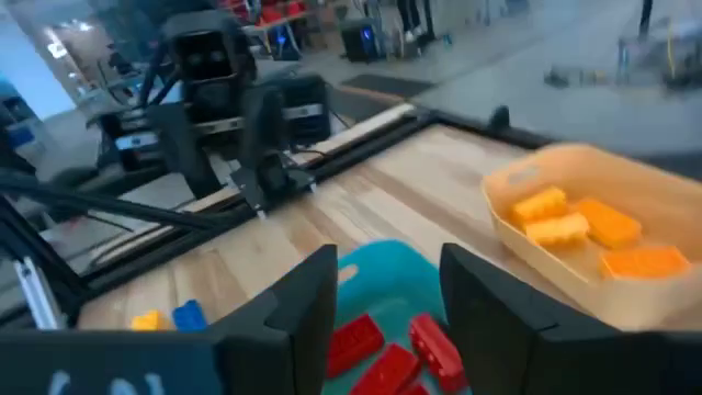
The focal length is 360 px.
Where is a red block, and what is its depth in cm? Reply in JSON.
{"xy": [357, 338], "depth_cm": 34.8}
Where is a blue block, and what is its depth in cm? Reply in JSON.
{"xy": [189, 317], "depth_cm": 43.5}
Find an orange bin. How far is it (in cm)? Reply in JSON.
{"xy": [656, 196], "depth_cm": 35.5}
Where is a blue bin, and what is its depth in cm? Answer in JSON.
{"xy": [391, 291], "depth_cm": 38.9}
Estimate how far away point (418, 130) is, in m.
0.752
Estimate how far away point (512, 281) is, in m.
0.079
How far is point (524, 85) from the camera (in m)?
2.934
